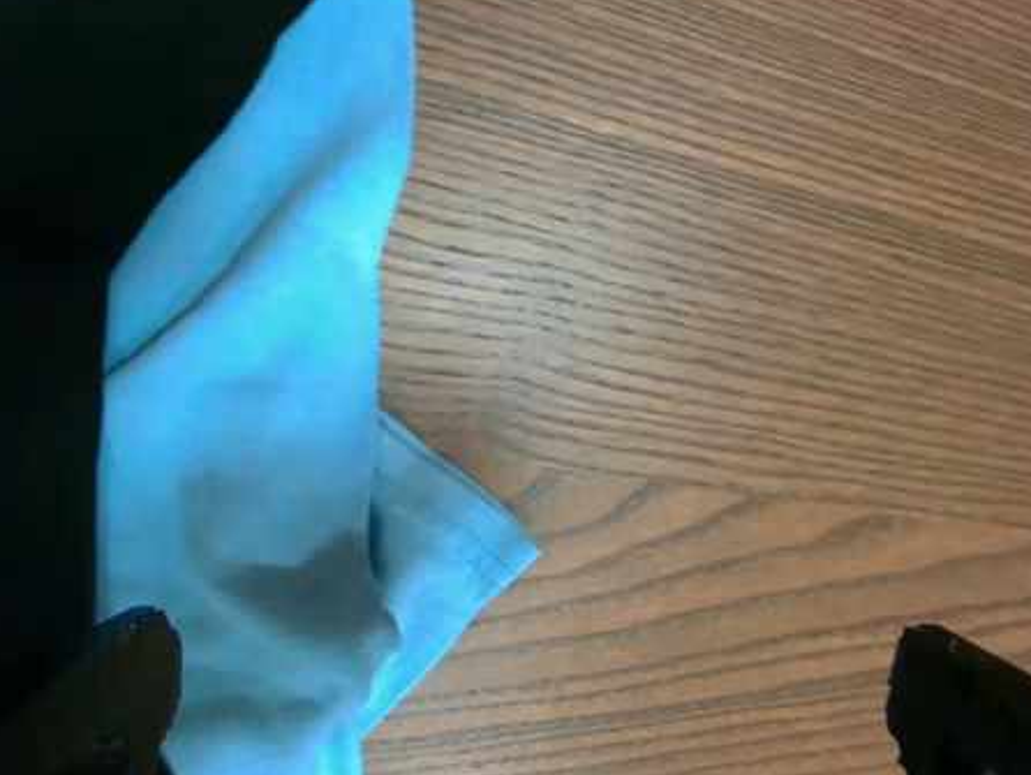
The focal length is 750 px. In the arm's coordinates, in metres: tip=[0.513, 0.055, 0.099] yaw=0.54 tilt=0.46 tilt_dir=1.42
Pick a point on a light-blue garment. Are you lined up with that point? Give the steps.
Light-blue garment: at (317, 547)
Going straight down, the gripper lands at: (419, 480)
Gap right in the picture ≈ -0.025 m
Gap up in the picture ≈ -0.013 m
Picture right, in the arm's axes = (cos(yaw), sin(yaw)) = (cos(0.54), sin(0.54)) = (0.858, 0.514)
Picture up, in the arm's axes = (-sin(yaw), cos(yaw)) = (-0.514, 0.858)
Move = gap right * picture right + gap up * picture up = -0.025 * (0.858, 0.514) + (-0.013) * (-0.514, 0.858) = (-0.015, -0.024) m
Goal = tip + move = (0.513, 0.055) + (-0.015, -0.024) = (0.498, 0.031) m
Distance to move = sqrt((-0.015)^2 + (-0.024)^2) = 0.028 m
Lined up (within 0.02 m)? 0.028 >= 0.02, so no
